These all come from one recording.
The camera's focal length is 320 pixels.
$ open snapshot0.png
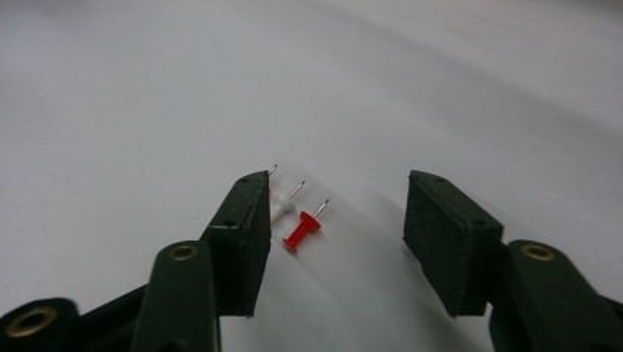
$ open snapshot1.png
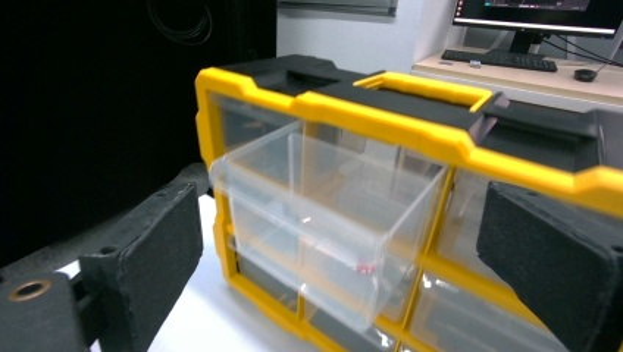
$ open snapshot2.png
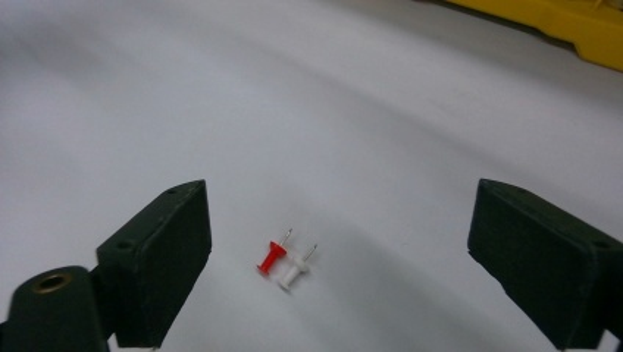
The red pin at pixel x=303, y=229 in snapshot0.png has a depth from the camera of 11.5cm.
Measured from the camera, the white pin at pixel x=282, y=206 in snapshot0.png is 12.2cm away.
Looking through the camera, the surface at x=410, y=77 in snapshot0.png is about 14.8cm away.
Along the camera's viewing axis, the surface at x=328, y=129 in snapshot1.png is 26.5cm out.
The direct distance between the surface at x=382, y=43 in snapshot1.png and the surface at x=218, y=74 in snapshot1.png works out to 121.4cm.
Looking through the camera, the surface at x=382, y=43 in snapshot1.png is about 135.8cm away.
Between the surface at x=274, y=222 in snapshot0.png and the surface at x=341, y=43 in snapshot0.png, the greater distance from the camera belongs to the surface at x=341, y=43 in snapshot0.png.
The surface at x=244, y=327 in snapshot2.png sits 12.8cm from the camera.
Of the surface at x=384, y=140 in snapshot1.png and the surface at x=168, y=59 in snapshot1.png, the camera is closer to the surface at x=384, y=140 in snapshot1.png.
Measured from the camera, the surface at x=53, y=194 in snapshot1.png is 118.9cm away.
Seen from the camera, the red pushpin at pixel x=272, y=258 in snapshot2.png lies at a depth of 14.2cm.
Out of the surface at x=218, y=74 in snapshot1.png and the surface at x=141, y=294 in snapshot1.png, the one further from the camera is the surface at x=218, y=74 in snapshot1.png.
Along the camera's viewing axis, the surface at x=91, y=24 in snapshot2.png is 27.6cm out.
